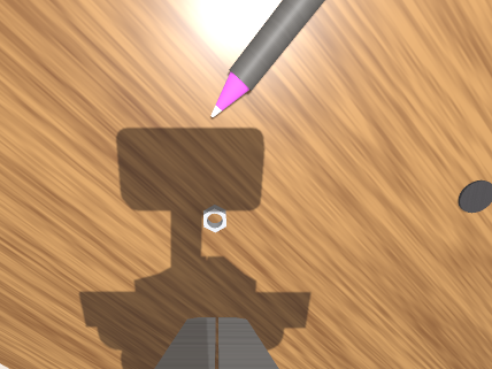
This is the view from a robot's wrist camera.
Would a 6 cm advance of the TCP along its approach vector fall short of the coin? (Y/N)
Y
How far forward is the nut, measured from the fingertips along where the gripper points? Round it. Tell me briefly.
Something like 9 cm.
Find how much the coin is above or below the end effector axis, per the wrist camera. Round it. Tell me briefly.
I'd say 1 cm up.
Distance from the end of the fingers to pixel x=120, y=197, please. Round it. Tell me briefly.
Around 11 cm to pixel x=120, y=197.
In the approach direction, what's the distance between the fingertips and the marker? Round it. Tell me briefly.
Around 8 cm to go.
please estimate depth for pixel x=86, y=106
Round it. Tell me briefly.
Approximately 16 cm.
what correction lines the end effector up with the marker? horizontal and vertical
Round it. Tell me briefly.
4 cm to the right and 10 cm up to line up with the marker.
Move the end effector until it points at pixel x=86, y=106 — how far in each direction, sideways and vertical? Round it. Tell me briefly.
Slide 7 cm to the left and 6 cm up.
